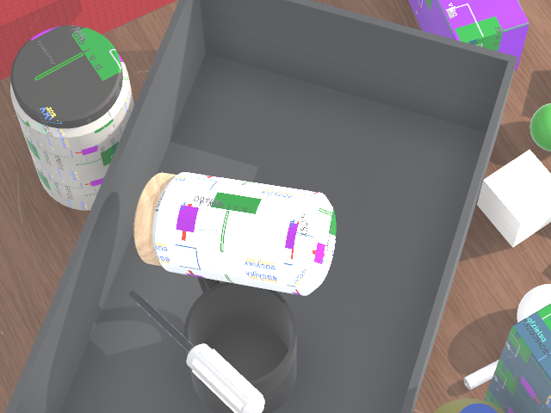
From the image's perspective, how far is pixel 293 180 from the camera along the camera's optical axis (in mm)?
1204

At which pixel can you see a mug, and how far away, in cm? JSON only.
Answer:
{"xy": [245, 339], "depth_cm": 114.3}

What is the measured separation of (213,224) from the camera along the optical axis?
1030 millimetres

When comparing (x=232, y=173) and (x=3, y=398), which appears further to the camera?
(x=232, y=173)

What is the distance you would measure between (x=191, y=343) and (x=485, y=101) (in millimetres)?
316

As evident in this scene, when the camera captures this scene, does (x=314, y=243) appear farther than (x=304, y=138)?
No

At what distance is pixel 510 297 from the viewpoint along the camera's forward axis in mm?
1162

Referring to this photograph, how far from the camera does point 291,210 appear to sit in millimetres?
1017

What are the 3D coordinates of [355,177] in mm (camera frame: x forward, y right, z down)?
(1204, 65, -23)

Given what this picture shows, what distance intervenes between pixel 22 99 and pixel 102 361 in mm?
216

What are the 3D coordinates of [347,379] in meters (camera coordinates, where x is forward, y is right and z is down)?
(1.133, 0.055, 0.132)

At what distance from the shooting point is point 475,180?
107.2 cm

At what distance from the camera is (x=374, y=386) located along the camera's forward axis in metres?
1.130

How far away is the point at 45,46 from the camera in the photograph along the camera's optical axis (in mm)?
1086

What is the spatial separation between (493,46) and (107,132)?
326 mm

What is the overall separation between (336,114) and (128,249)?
0.677 feet

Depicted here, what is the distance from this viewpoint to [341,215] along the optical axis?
3.905ft

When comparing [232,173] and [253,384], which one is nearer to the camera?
[253,384]
